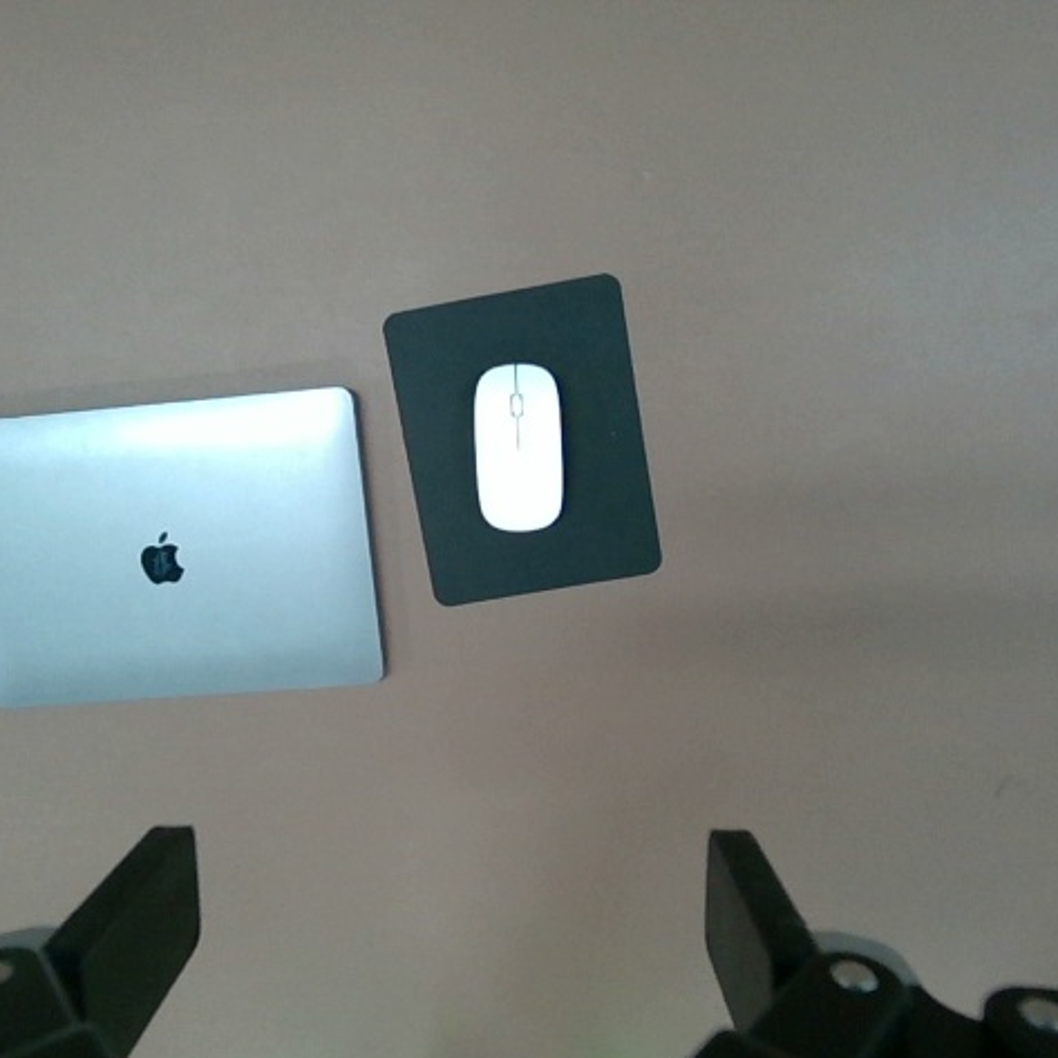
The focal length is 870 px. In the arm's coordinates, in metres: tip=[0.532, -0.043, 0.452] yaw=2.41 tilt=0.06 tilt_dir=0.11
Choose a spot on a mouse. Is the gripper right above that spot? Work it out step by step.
Mouse: pixel (515, 397)
Going straight down, the gripper lands at: (515, 550)
Error right in the image ≈ 0.002 m
Error up in the image ≈ 0.107 m
Image right, in the arm's axes = (cos(yaw), sin(yaw)) = (cos(2.41), sin(2.41)) = (-0.744, 0.668)
Image up, in the arm's axes = (-sin(yaw), cos(yaw)) = (-0.668, -0.744)
Move = error right * image right + error up * image up = 0.002 * (-0.744, 0.668) + 0.107 * (-0.668, -0.744) = (-0.073, -0.078) m
Target = tip + move = (0.532, -0.043) + (-0.073, -0.078) = (0.459, -0.121) m
Length of the move = sqrt((-0.073)^2 + (-0.078)^2) = 0.107 m
Lined up (within 0.02 m)? 0.107 >= 0.02, so no
